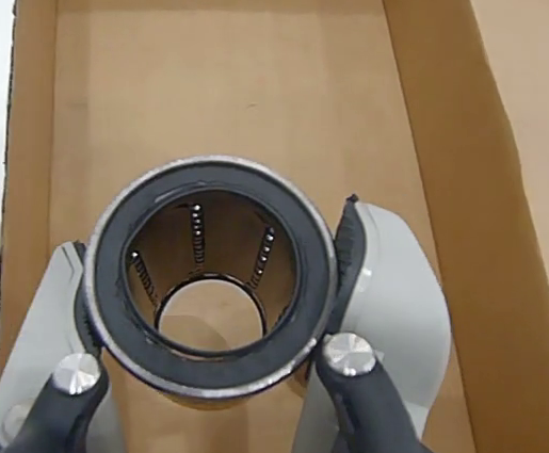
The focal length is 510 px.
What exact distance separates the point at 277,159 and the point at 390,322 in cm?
19.0

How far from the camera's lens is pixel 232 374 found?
10.1 centimetres

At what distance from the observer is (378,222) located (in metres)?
0.112

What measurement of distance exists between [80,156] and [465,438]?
239 millimetres

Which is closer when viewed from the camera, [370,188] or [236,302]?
[236,302]

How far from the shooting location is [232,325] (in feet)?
0.804

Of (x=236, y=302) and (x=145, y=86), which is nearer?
(x=236, y=302)

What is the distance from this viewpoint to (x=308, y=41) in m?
0.312

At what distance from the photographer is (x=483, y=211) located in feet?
0.810

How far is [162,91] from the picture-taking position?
28.2 centimetres

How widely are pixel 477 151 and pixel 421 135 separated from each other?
0.157ft

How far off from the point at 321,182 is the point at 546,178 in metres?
0.107

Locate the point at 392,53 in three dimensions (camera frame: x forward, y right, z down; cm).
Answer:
(32.1, 7.1, -10.5)

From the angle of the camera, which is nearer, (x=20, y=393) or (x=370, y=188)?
(x=20, y=393)

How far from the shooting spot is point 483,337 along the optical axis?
244 mm

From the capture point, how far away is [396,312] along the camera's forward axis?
100 millimetres

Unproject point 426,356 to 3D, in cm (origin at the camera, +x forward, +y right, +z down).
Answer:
(9.8, 2.9, 2.5)
